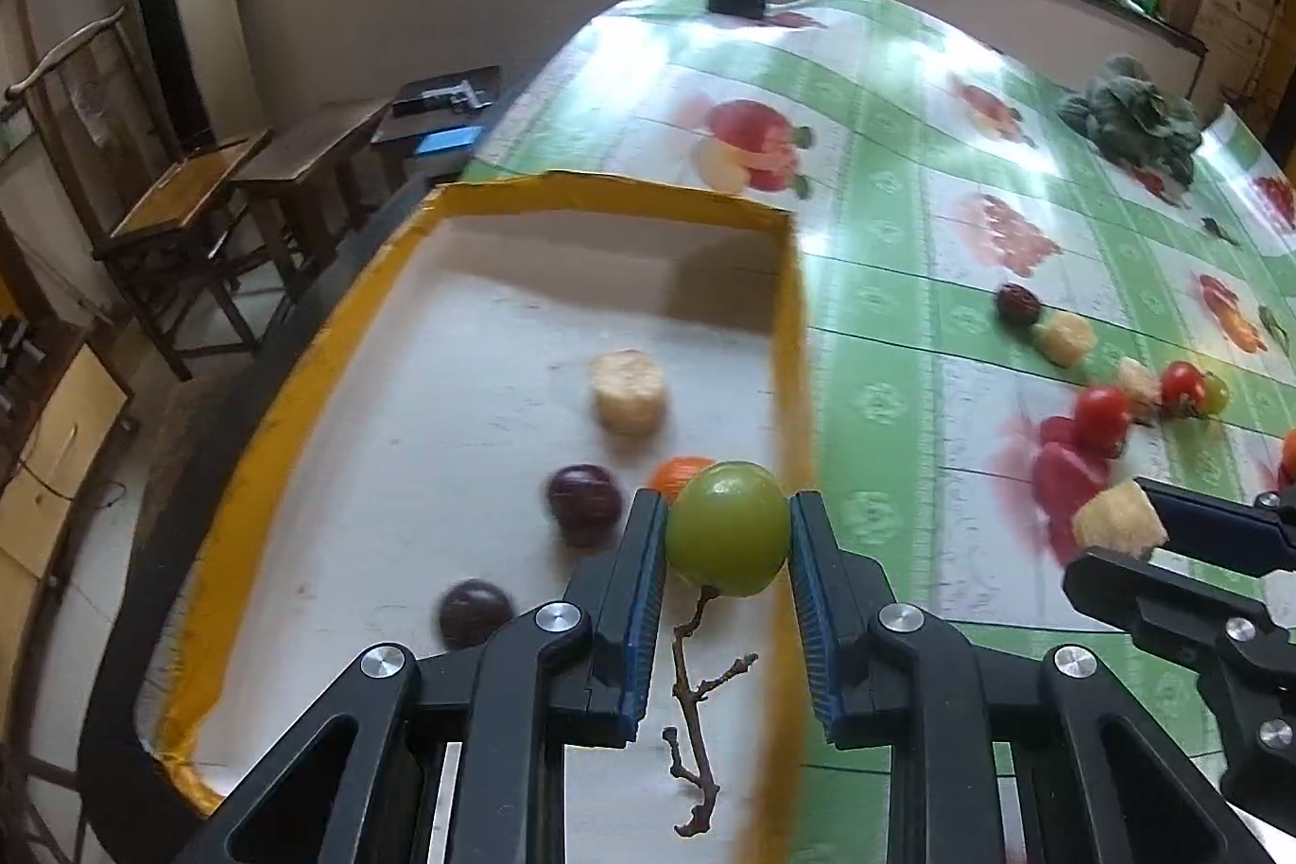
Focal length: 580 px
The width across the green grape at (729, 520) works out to 0.024 m.
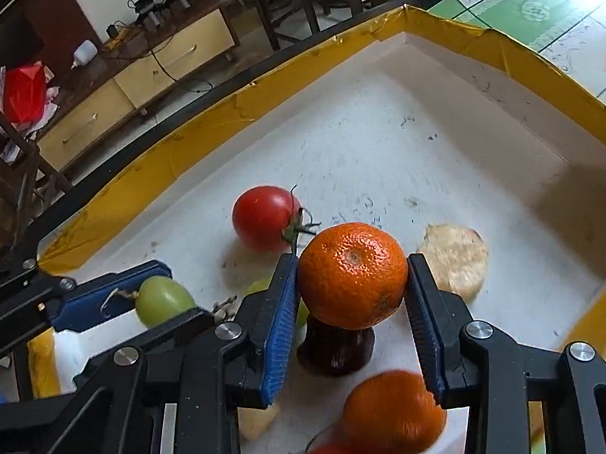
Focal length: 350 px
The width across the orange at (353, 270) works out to 0.034 m.
